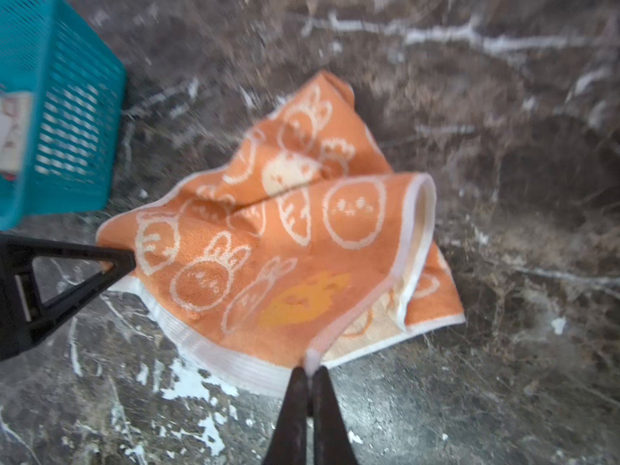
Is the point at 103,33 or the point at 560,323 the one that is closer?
the point at 560,323

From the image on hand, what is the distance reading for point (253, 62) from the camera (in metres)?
0.30

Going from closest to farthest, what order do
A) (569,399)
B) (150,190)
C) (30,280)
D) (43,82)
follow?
(30,280), (569,399), (43,82), (150,190)

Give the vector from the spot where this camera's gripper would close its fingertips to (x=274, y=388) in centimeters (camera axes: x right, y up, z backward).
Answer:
(-1.5, -1.7, -2.8)

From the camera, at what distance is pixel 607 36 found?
19.6cm

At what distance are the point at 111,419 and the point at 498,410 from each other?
1.430 ft

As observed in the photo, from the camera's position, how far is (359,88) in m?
0.26

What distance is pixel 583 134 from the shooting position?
19.6cm

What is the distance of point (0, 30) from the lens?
354 millimetres

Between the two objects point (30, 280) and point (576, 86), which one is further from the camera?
point (576, 86)

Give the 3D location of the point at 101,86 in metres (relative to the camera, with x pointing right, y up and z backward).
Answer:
(-0.265, 0.175, -0.330)

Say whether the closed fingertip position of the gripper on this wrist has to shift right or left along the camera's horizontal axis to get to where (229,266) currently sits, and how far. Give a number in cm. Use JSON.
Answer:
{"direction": "left", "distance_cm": 6.7}

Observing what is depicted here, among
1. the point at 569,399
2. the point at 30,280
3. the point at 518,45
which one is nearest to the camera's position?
the point at 30,280

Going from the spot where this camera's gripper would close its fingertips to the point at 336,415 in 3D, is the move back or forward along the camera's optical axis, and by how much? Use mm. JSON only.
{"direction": "back", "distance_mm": 25}

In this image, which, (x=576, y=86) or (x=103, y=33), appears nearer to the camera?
(x=576, y=86)

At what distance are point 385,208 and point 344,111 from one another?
11.2 centimetres

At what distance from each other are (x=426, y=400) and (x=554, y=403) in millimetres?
87

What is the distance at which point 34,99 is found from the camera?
10.06 inches

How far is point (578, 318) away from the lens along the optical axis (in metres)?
0.19

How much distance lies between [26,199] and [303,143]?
0.927ft

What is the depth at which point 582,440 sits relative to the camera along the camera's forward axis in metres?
0.18

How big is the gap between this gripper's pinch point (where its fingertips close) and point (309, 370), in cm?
0.8

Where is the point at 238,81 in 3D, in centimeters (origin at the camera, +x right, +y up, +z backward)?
(-8.4, 16.6, -30.5)

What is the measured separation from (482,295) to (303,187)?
6.52 inches

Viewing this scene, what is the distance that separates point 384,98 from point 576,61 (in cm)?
14.1

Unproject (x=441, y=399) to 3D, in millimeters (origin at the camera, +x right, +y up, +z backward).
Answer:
(108, -128, -215)

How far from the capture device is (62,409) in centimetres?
36.6
